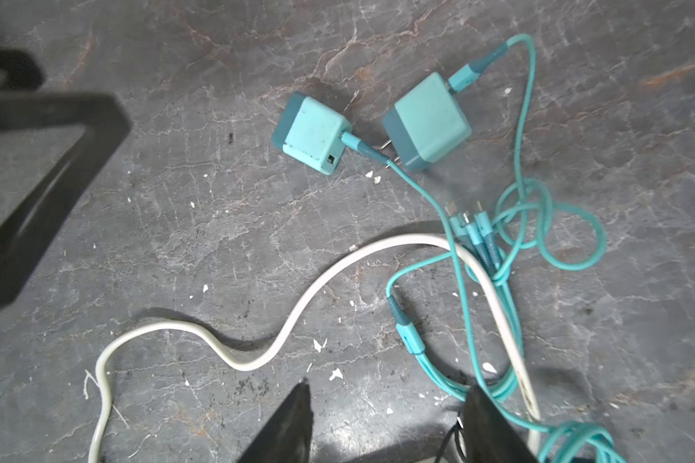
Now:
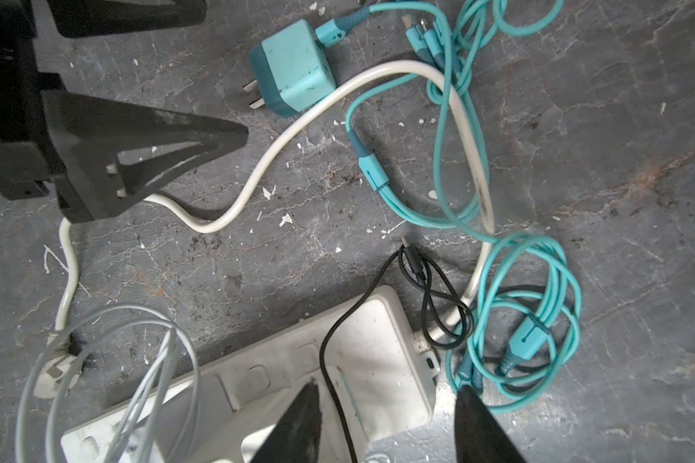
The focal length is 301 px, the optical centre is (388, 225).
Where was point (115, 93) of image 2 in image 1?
[170, 231]
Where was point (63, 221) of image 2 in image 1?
[106, 347]
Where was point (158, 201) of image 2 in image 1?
[207, 343]
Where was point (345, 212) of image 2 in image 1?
[398, 374]
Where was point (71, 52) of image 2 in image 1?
[130, 188]
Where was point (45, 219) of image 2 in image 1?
[89, 344]
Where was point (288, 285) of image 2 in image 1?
[336, 442]
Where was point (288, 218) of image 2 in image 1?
[338, 373]
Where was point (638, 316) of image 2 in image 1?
out of view
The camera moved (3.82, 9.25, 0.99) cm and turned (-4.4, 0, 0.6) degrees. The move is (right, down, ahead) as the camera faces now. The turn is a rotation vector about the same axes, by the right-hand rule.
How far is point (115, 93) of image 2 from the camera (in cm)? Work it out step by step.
Match in image 1: (170, 231)
Lens distortion: small, but non-square pixels can throw off triangulation
Depth: about 25.6 cm
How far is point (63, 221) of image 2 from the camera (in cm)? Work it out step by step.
Match in image 1: (106, 347)
Lens distortion: small, but non-square pixels can throw off triangulation
Depth: about 27.2 cm
